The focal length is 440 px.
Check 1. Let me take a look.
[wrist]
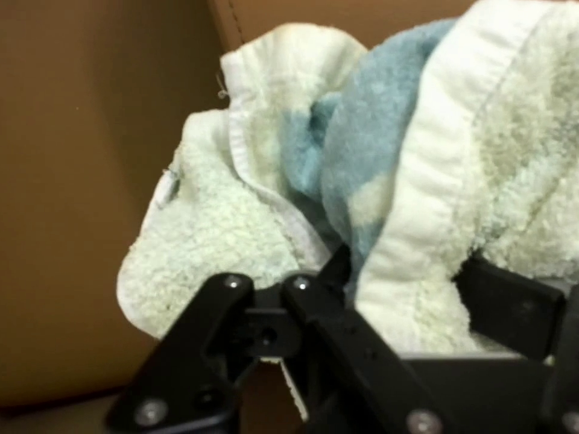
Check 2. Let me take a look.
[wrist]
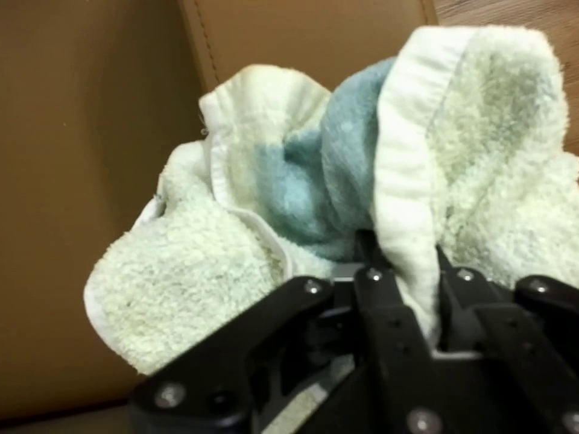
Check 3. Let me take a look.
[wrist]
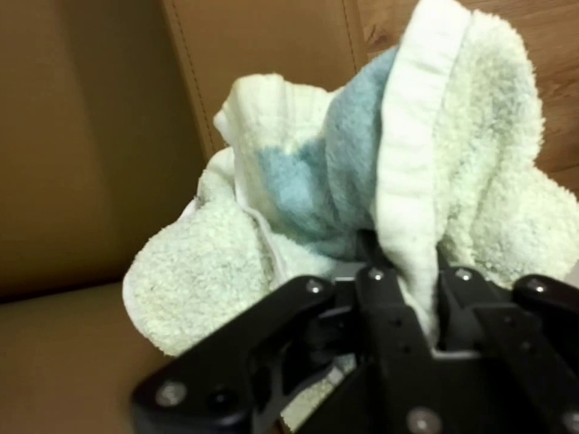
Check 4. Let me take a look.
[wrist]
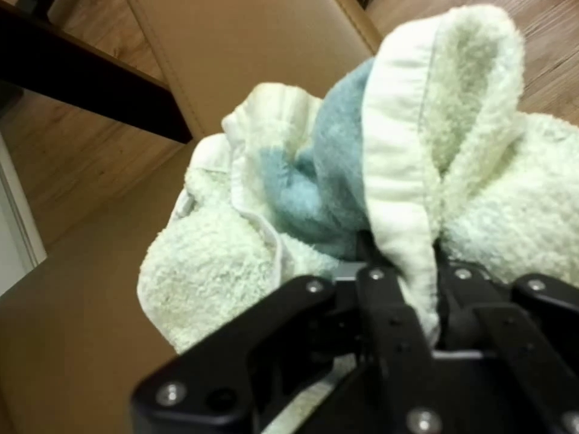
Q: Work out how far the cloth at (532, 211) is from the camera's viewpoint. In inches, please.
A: 5.2 inches
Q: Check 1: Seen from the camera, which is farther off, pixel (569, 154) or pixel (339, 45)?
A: pixel (339, 45)
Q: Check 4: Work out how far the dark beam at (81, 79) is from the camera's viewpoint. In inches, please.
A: 24.0 inches
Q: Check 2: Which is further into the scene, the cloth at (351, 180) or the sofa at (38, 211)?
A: the sofa
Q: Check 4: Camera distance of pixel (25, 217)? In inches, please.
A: 51.3 inches
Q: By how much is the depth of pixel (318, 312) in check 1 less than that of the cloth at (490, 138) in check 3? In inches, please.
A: 1.3 inches
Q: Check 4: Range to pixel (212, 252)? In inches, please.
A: 6.4 inches
